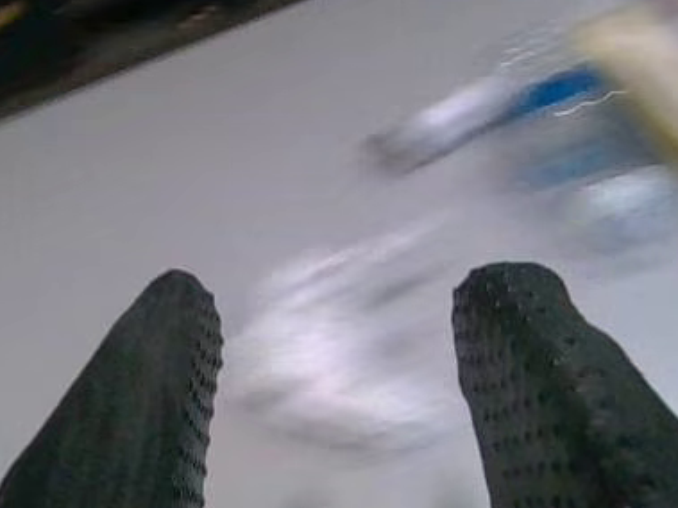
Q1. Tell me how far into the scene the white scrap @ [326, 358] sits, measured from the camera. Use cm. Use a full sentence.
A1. The white scrap @ [326, 358] has a depth from the camera of 30.1 cm.

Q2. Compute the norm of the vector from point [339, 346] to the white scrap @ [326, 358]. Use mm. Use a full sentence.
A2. The direct distance between point [339, 346] and the white scrap @ [326, 358] works out to 9 mm.

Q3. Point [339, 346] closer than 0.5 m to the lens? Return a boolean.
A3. true

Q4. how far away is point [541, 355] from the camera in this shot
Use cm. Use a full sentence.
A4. The range from the camera to point [541, 355] is 7.6 cm.

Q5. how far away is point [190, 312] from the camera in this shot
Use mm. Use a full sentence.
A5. Measured from the camera, point [190, 312] is 95 mm away.

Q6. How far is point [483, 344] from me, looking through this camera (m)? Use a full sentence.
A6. Point [483, 344] sits 0.095 m from the camera.

